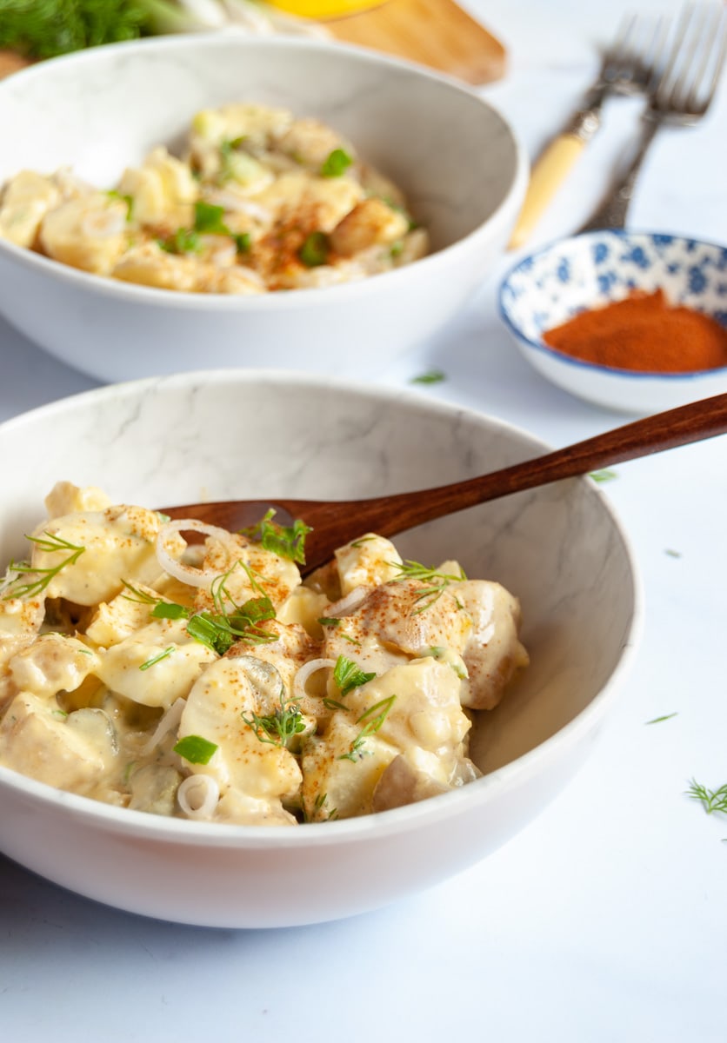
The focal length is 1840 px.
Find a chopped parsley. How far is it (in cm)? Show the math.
Position in the image: (281, 537)
Endpoints: (241, 528), (304, 547)
Size in the image = √((304 − 241)² + (547 − 528)²) = 66 px
True size ≈ 1.6 cm
Depth = focal length × true size ÷ size in the image = 1840 × 1.6 ÷ 66 = 44.6 cm
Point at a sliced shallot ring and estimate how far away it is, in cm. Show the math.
Position in the image: (191, 569)
Endpoints: (156, 551), (239, 551)
Size in the image = 239 − 156 = 83 px
True size ≈ 2.0 cm
Depth = focal length × true size ÷ size in the image = 1840 × 2.0 ÷ 83 = 44.3 cm
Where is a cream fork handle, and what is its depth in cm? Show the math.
Position in the image: (556, 168)
Endpoints: (508, 247), (604, 90)
Size in the image = √((604 − 508)² + (247 − 90)²) = 184 px
True size ≈ 6.7 cm
Depth = focal length × true size ÷ size in the image = 1840 × 6.7 ÷ 184 = 67.0 cm
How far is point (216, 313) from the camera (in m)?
0.50
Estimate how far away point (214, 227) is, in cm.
57.6
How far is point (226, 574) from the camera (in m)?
0.43
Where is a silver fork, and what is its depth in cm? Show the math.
Position in the image: (586, 121)
Endpoints: (509, 244), (641, 27)
Size in the image = √((641 − 509)² + (244 − 27)²) = 254 px
True size ≈ 9.8 cm
Depth = focal length × true size ÷ size in the image = 1840 × 9.8 ÷ 254 = 71.0 cm
